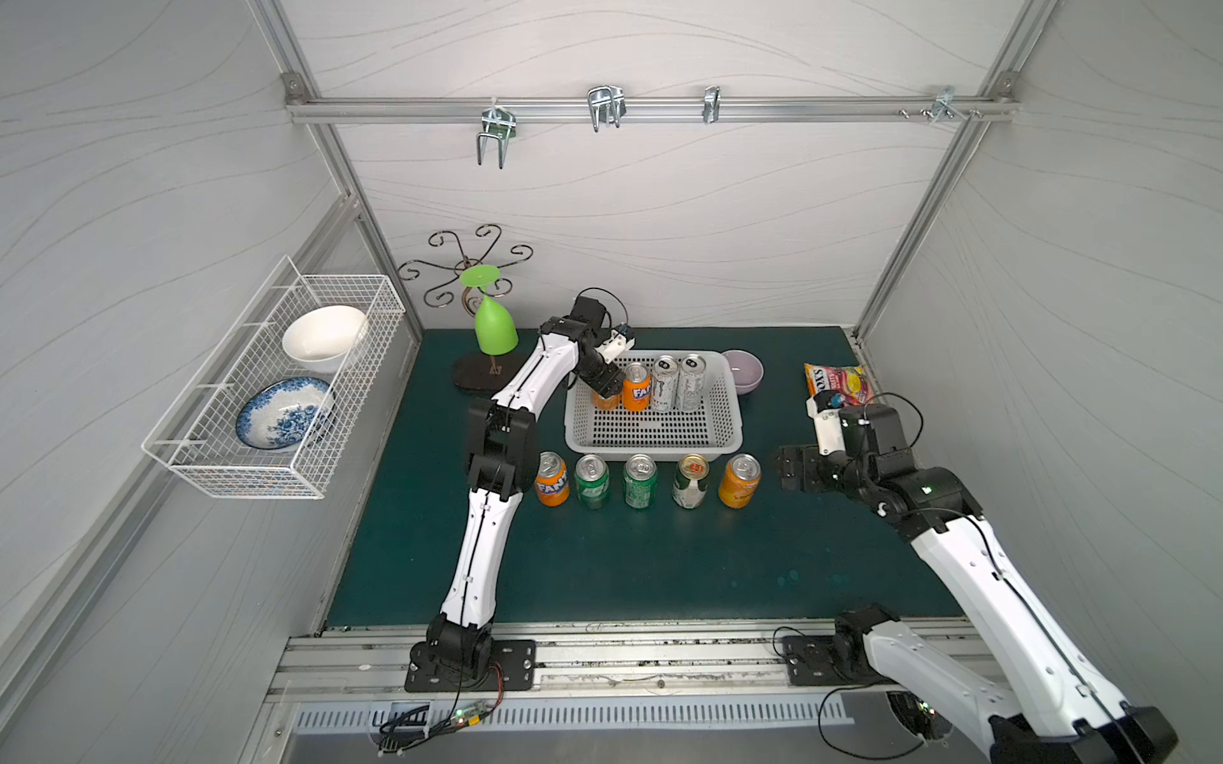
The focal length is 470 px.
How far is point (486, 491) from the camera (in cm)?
66.1
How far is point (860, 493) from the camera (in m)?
0.552
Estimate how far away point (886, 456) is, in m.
0.556
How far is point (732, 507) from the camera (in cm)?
93.4
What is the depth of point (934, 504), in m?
0.497
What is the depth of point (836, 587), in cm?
84.2
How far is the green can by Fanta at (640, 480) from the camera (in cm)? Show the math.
Opposite edges: (640, 451), (640, 509)
True span ≈ 11.7 cm
Span in the image = 509 - 451 = 58 px
Distance = focal length · true span / span in the image = 470 · 11.7 / 58 = 94.8 cm
